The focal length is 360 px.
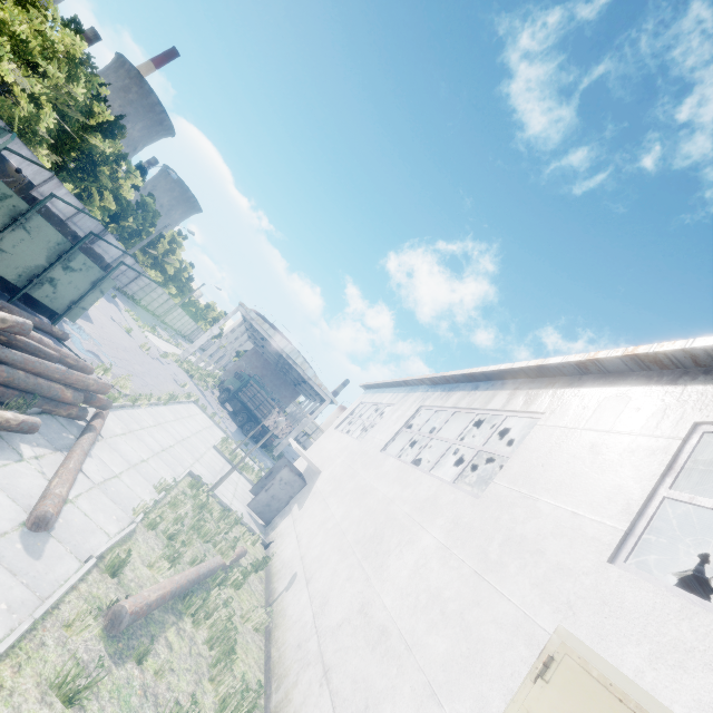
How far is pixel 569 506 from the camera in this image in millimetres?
4711

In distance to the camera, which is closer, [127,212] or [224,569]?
[224,569]

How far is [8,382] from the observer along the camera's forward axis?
21.5 feet

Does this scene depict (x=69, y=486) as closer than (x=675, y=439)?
No

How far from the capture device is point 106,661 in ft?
14.5

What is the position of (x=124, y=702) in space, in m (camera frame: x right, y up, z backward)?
(-2.73, -4.06, -4.18)

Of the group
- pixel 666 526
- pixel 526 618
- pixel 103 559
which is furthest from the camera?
pixel 666 526

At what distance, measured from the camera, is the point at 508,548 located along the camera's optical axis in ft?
16.1

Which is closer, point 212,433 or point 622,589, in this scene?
point 622,589

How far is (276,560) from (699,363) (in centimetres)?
1093

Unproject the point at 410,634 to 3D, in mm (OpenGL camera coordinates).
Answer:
(755, -3886, -4984)

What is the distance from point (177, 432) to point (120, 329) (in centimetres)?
1267

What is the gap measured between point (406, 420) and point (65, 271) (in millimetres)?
12258

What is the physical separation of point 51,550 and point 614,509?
24.6 feet

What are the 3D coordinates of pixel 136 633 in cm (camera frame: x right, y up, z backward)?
(-315, -397, -511)

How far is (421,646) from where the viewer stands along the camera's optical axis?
15.4 feet

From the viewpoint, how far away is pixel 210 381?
42156 mm

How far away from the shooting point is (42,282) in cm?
1131

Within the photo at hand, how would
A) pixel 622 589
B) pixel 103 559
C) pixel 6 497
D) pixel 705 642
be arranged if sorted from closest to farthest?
pixel 705 642 → pixel 622 589 → pixel 6 497 → pixel 103 559

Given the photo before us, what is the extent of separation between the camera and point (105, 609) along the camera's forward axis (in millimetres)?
4996

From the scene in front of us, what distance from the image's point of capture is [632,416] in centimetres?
512

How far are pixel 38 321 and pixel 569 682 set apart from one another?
14333 mm

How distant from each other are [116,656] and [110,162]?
22956 millimetres
